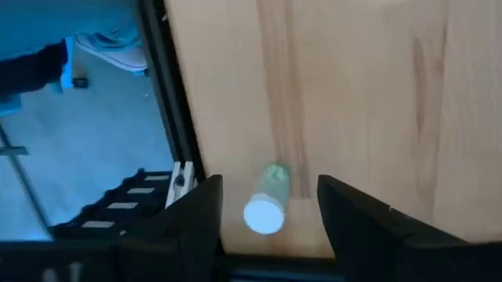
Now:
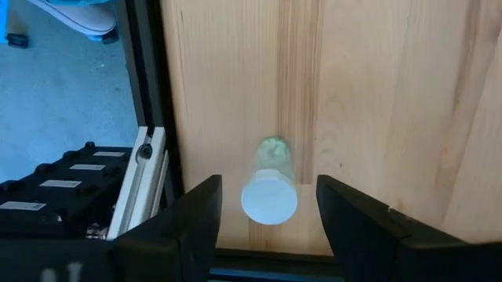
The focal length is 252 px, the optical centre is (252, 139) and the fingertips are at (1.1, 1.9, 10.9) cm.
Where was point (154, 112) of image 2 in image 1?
[184, 150]
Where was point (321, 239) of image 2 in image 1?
[326, 243]
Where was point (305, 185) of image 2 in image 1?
[305, 198]
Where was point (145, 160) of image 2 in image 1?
[180, 187]
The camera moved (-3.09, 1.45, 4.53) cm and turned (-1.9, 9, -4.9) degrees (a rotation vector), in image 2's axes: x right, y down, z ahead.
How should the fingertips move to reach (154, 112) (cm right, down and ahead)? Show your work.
Same point in image 1: (184, 150)
Lens distortion: small
Without the rotation = (184, 150) rotated by (1.9, -9, 4.9) degrees = (139, 134)
Shift in y = 134 − 112 = 22 px
Pixels from centre = 134 − 139 = -5 px
Depth = (focal length × move down − pixels from centre × move ahead) ÷ shift = (252 × 1.45 − (-5) × 4.53) ÷ 22 = (365.4 − (-22.65)) ÷ 22 = 388.05 ÷ 22 = 17.6 cm
Right of the camera = (x − centre x) × depth ÷ focal length = (154 − 252) × 17.6 ÷ 252 = -6.8 cm
Down from the camera = (y − centre y) × depth ÷ focal length = (112 − 139) × 17.6 ÷ 252 = -1.9 cm
From the fingertips = (right, down, depth) − fingertips = (-6.8, -1.9, 17.6) − (1.1, 1.9, 10.9) = (-7.9, -3.8, 6.7) cm
Between the fingers? no
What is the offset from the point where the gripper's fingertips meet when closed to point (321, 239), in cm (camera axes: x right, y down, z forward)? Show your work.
Same point in image 1: (326, 243)
Lens distortion: small
Without the rotation = (326, 243) rotated by (1.9, -9, 4.9) degrees = (276, 234)
Shift in x = 276 − 321 = -45 px
Pixels from centre = 276 − 252 = 24 px
Depth = (focal length × move right − pixels from centre × move ahead) ÷ shift = (252 × (-3.09) − 24 × 4.53) ÷ (-45) = (-778.68 − 108.72) ÷ (-45) = -887.4 ÷ (-45) = 19.7 cm
Right of the camera = (x − centre x) × depth ÷ focal length = (321 − 252) × 19.7 ÷ 252 = 5.4 cm
Down from the camera = (y − centre y) × depth ÷ focal length = (239 − 139) × 19.7 ÷ 252 = 7.8 cm
From the fingertips = (right, down, depth) − fingertips = (5.4, 7.8, 19.7) − (1.1, 1.9, 10.9) = (4.3, 5.9, 8.8) cm
Between the fingers? no
